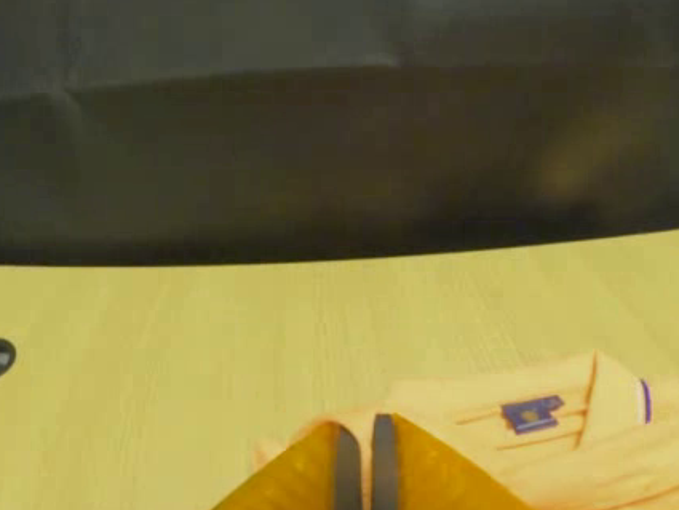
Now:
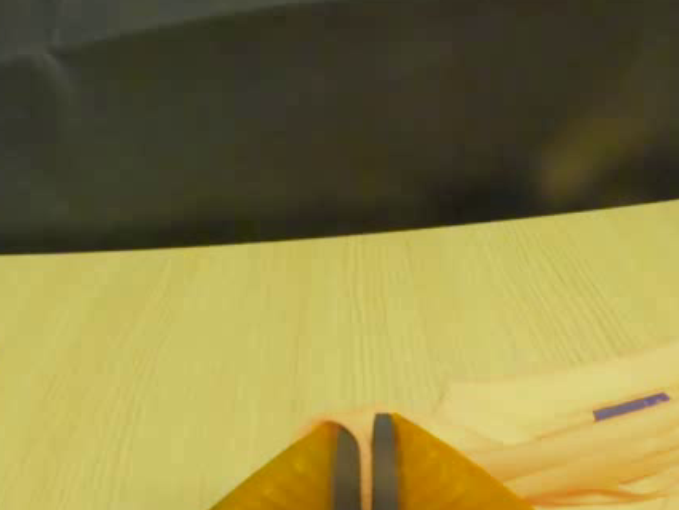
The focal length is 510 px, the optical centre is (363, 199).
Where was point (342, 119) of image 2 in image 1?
[317, 163]
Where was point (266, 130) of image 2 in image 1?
[253, 169]
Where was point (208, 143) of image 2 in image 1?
[204, 177]
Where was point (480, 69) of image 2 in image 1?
[433, 126]
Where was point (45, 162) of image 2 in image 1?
[57, 185]
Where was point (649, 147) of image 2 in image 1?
[574, 190]
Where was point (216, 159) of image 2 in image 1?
[210, 190]
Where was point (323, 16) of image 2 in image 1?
[306, 78]
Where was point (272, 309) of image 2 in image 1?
[259, 319]
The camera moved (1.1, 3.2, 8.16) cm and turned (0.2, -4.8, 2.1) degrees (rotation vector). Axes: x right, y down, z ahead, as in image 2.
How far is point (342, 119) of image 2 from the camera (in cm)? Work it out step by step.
Match in image 1: (317, 163)
Lens distortion: too large to triangulate
Depth by eye ≈ 36.3 cm
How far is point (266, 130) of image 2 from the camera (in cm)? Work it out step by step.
Match in image 1: (253, 169)
Lens distortion: too large to triangulate
Depth by eye ≈ 36.7 cm
